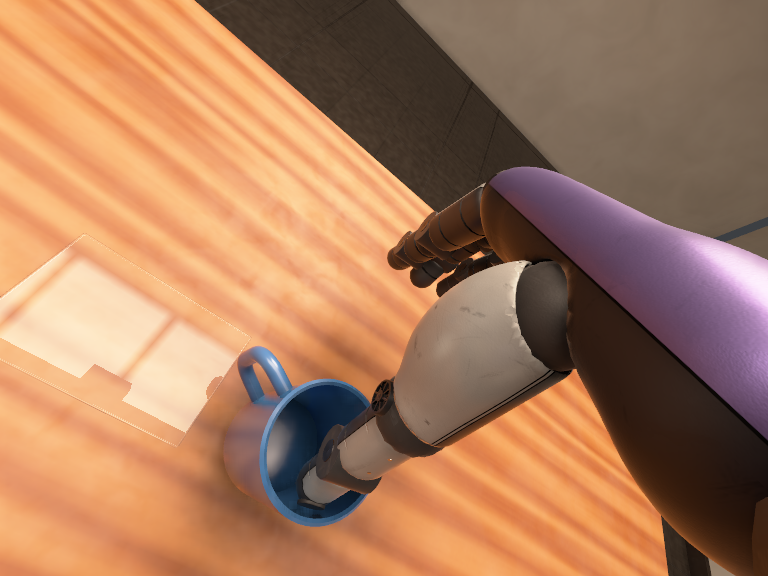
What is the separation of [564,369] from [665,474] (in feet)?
0.152

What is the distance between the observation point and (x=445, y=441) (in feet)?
0.507

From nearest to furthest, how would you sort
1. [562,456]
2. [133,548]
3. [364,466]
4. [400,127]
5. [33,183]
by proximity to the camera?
[364,466]
[133,548]
[33,183]
[562,456]
[400,127]

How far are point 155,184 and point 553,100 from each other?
11.302ft

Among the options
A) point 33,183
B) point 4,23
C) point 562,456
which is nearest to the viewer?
point 33,183

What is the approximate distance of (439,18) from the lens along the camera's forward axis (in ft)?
9.396

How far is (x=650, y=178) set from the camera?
3209mm

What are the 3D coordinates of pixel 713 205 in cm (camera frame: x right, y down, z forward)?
(287.4, -72.0, 320.1)

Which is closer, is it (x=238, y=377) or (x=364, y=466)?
(x=364, y=466)

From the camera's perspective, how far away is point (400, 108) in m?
2.308

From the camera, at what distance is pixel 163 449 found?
262 millimetres

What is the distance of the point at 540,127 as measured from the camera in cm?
320.0

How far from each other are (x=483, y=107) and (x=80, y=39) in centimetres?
316.7

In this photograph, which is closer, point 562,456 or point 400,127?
point 562,456

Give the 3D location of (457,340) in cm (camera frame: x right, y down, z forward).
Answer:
(2.6, 1.9, 13.2)

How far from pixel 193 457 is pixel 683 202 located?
4196 millimetres

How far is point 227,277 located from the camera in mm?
336

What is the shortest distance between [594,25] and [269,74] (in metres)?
3.115

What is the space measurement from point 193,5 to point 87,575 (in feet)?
1.832

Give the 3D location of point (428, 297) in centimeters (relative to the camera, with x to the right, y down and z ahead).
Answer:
(5.8, 1.2, 47.5)

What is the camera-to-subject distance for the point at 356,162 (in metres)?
0.497

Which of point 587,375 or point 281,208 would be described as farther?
point 281,208

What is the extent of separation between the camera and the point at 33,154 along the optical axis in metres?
0.286
